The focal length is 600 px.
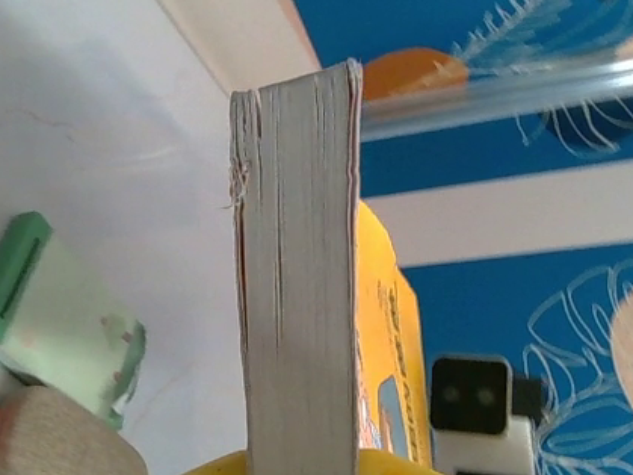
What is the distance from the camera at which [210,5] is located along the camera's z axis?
696 millimetres

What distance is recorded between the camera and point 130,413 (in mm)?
479

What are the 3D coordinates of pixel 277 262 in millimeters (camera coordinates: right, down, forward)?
(-5, 3, 77)

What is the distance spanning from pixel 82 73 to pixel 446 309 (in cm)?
54.3

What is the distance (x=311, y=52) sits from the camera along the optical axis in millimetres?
784

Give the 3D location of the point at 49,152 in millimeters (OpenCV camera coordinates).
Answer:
(-195, -62, 428)

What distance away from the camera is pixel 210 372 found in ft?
2.092

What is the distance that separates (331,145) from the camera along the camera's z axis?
0.076 m

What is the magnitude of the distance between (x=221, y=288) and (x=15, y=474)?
39.6 centimetres

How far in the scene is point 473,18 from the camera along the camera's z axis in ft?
2.434

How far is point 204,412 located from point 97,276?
0.729 ft

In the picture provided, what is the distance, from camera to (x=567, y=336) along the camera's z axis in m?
0.761

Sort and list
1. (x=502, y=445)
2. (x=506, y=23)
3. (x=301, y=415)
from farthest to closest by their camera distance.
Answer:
(x=506, y=23) > (x=502, y=445) > (x=301, y=415)

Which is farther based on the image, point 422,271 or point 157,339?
point 422,271

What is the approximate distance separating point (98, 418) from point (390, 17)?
1.864 feet

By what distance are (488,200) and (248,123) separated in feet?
2.656

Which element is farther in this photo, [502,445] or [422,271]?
[422,271]

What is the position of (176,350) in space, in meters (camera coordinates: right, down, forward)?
(-0.137, 0.110, 0.573)

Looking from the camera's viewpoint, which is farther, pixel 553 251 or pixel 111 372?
pixel 553 251

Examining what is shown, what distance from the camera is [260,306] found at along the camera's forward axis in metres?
0.077

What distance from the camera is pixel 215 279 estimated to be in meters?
0.687

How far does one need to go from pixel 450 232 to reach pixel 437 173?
0.094 meters

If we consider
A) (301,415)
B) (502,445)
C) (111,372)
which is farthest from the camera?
(111,372)
